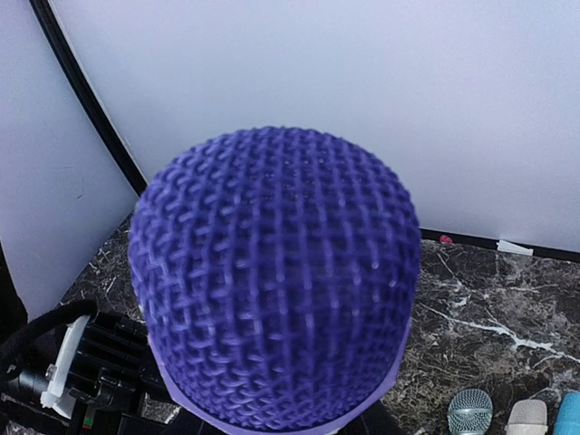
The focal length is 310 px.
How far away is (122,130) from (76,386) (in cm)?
70.7

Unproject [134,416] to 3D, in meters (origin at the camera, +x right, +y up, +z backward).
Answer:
(-0.079, -0.106, -0.131)

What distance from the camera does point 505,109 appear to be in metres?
0.287

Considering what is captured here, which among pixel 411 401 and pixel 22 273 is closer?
pixel 411 401

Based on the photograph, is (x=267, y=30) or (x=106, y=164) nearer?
(x=267, y=30)

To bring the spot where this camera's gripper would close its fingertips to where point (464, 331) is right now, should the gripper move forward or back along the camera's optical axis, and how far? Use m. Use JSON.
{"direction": "forward", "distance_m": 0.235}

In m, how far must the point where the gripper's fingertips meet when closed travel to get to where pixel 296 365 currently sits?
0.058

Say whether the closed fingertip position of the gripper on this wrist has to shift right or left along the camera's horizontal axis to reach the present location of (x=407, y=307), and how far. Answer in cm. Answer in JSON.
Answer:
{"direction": "right", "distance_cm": 2.1}

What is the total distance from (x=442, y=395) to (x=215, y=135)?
1.740ft

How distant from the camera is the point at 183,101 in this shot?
1.671 ft

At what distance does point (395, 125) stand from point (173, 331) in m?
0.398

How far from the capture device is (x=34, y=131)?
512mm

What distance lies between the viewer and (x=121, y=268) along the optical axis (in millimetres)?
581

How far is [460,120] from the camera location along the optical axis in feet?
1.074

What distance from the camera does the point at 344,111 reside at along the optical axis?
399mm

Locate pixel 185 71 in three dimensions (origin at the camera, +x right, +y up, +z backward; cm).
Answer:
(-16.0, 24.4, -45.9)

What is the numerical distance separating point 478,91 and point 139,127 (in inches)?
25.16

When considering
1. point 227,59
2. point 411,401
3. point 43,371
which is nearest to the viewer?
point 43,371

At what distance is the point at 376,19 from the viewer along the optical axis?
29.1 cm

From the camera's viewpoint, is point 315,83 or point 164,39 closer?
point 315,83

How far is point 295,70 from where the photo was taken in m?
0.384

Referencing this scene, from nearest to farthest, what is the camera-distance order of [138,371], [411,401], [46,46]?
1. [138,371]
2. [411,401]
3. [46,46]

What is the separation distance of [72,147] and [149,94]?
256 mm

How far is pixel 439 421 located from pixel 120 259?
638mm

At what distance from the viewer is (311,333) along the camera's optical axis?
0.042m

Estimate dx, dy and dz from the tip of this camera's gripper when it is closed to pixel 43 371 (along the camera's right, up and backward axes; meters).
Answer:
(-0.142, -0.039, -0.039)

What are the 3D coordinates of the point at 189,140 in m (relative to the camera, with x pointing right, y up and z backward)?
(-0.180, 0.153, -0.578)
